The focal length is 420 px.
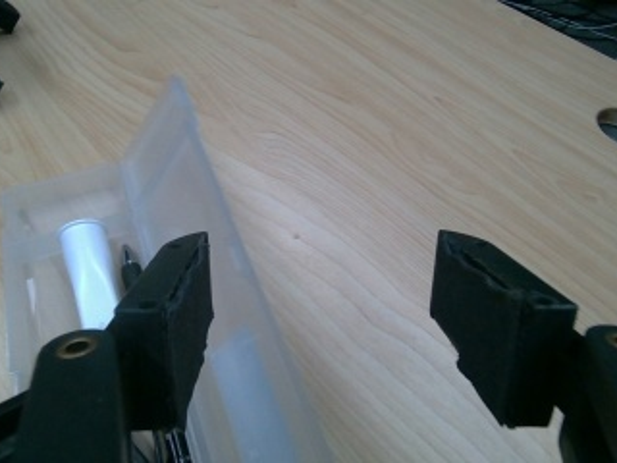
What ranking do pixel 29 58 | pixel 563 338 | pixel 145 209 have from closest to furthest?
pixel 563 338 → pixel 145 209 → pixel 29 58

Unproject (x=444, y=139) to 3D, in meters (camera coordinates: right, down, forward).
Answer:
(0.104, -0.070, 0.327)

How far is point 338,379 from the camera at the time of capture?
0.22 meters

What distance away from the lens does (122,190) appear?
272 mm

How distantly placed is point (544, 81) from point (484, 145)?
112 millimetres

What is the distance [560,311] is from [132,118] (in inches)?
12.22

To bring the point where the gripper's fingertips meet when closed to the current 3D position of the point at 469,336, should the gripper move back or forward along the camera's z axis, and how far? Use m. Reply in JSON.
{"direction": "back", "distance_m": 0.026}

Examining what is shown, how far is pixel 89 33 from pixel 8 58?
0.227 feet

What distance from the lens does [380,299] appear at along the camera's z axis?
0.25 meters

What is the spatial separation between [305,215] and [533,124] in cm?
21.0

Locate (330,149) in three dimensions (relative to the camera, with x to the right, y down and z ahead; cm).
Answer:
(1.6, -6.0, 31.0)

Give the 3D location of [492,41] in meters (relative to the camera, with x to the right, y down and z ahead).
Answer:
(0.176, -0.182, 0.409)

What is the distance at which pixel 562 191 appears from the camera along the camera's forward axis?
1.009 feet

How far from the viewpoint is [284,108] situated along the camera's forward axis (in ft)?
1.08

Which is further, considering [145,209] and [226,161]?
[226,161]

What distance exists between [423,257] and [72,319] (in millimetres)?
208

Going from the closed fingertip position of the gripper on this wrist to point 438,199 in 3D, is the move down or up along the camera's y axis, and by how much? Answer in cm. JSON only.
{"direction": "up", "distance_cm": 3.0}

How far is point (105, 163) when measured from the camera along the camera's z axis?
0.927ft

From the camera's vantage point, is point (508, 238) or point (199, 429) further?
point (508, 238)

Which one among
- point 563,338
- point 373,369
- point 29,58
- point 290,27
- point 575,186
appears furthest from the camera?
point 290,27

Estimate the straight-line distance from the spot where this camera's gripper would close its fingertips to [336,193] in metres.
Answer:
0.18

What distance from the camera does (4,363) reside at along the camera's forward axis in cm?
20.5

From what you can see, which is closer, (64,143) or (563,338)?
(563,338)

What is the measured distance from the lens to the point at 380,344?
9.12 inches

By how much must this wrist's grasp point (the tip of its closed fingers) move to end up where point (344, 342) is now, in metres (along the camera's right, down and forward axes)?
(0.016, 0.052, 0.117)

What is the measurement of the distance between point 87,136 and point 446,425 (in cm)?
29.6

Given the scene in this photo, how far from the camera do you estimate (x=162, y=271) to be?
3.25 inches
